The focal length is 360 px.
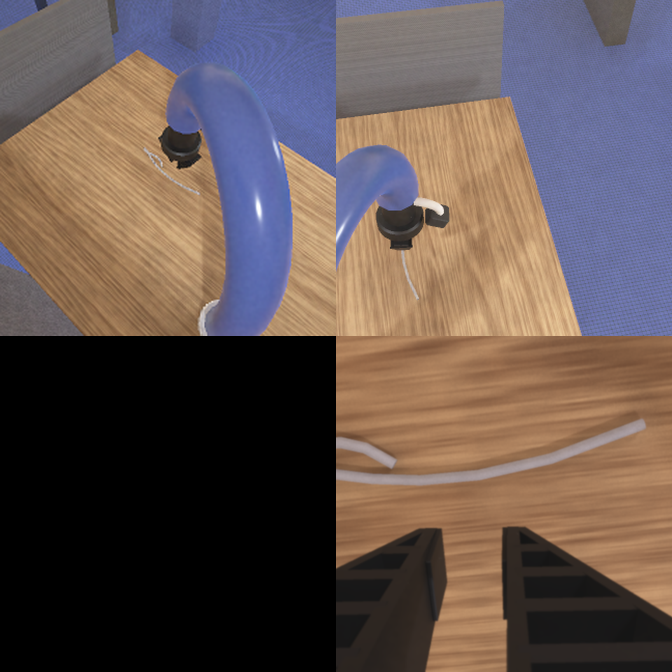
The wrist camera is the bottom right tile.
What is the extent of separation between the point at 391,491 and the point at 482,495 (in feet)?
0.148

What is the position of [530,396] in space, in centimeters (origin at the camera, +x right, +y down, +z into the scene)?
(1.2, -4.8, 16.1)

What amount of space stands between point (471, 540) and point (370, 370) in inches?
3.71

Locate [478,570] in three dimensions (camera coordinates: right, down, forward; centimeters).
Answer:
(-1.4, 3.7, 20.3)

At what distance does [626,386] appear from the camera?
15.8cm

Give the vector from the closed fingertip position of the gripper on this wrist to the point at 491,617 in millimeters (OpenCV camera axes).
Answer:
(1, 54, 117)

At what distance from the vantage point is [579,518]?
18.8cm

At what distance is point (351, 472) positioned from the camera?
6.84 inches

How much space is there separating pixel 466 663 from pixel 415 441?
149mm

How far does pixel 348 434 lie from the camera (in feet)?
0.556

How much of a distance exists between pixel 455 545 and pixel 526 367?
3.86 inches

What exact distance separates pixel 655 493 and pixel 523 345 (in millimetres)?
97

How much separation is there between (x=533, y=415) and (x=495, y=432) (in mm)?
19

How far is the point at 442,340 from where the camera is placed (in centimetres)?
15.1

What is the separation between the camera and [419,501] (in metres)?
0.184

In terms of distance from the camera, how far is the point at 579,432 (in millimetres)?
168

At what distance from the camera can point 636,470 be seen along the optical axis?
17.6cm

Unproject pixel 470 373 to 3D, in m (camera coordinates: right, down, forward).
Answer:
(-0.014, -0.057, 0.157)

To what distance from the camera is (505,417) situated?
0.541ft
